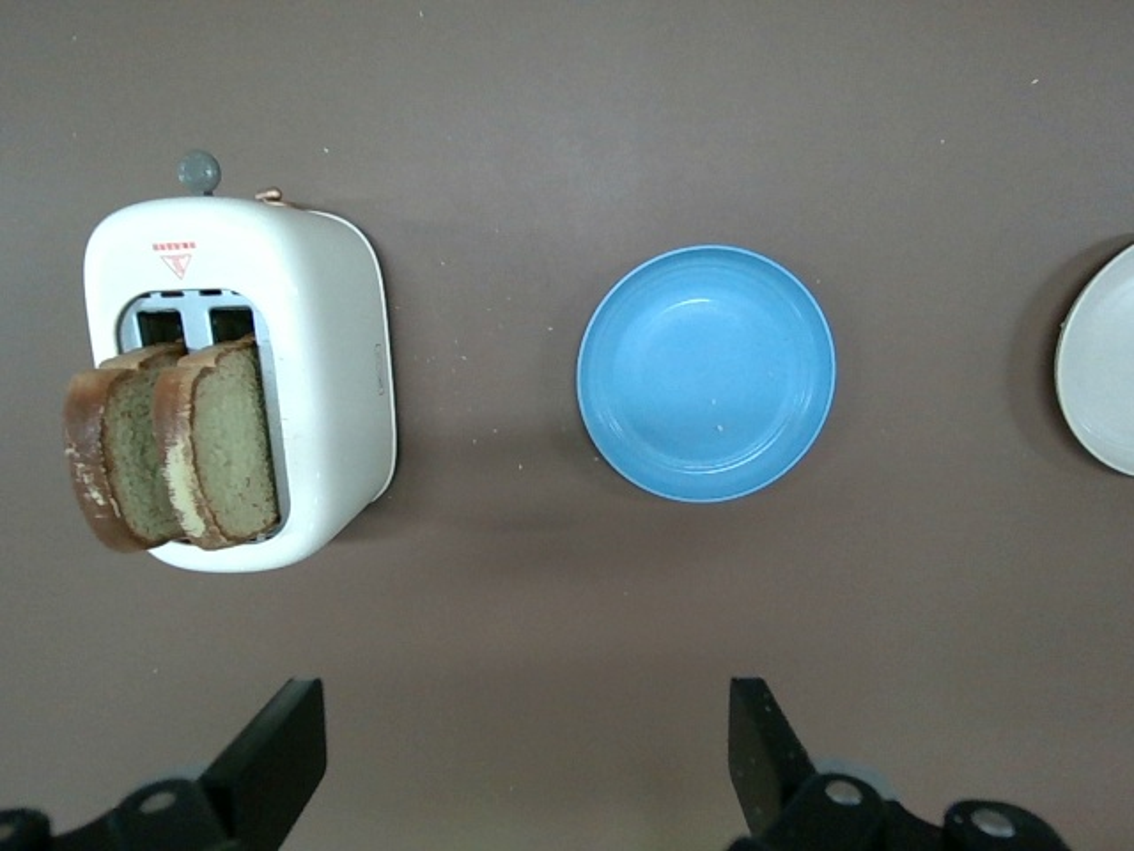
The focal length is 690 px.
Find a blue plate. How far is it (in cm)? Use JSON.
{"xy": [706, 355], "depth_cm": 54.0}
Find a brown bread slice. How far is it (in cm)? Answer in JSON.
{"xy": [108, 421], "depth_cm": 33.3}
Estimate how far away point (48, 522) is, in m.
0.584
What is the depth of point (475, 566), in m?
0.587
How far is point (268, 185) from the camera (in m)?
0.523
